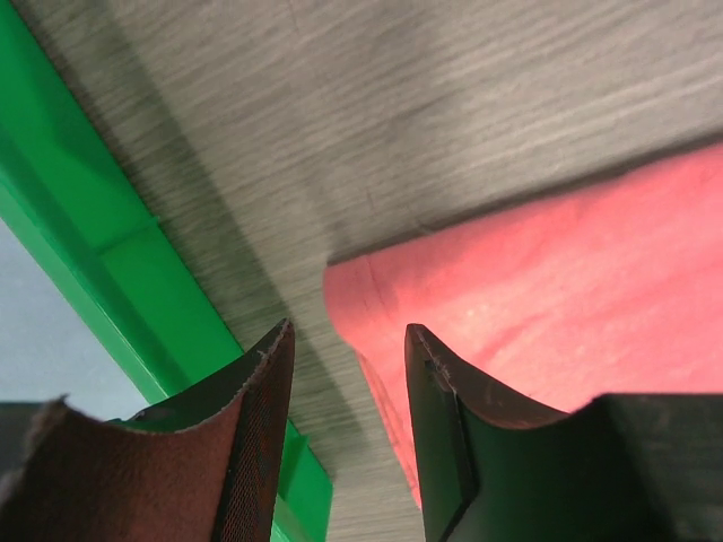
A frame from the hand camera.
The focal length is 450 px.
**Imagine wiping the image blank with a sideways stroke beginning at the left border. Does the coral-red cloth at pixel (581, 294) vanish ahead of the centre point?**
no

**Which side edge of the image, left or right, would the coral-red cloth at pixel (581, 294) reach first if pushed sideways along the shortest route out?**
right

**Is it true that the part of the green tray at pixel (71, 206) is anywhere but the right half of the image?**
yes

